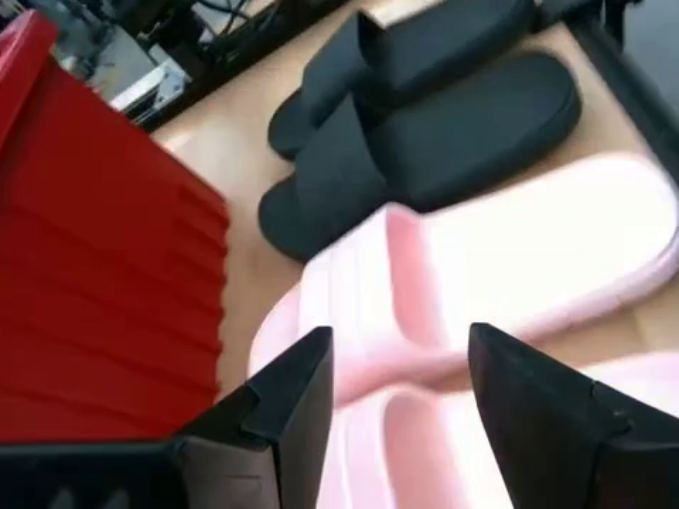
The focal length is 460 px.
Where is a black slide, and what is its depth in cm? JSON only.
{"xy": [419, 157], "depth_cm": 30.1}
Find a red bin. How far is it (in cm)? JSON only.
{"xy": [64, 226], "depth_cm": 26.3}
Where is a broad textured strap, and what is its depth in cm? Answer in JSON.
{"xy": [338, 72], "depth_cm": 33.6}
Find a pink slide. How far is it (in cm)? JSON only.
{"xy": [529, 259], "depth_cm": 23.2}
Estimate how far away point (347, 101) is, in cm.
30.4
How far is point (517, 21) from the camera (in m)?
0.31
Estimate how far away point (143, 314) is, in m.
0.29
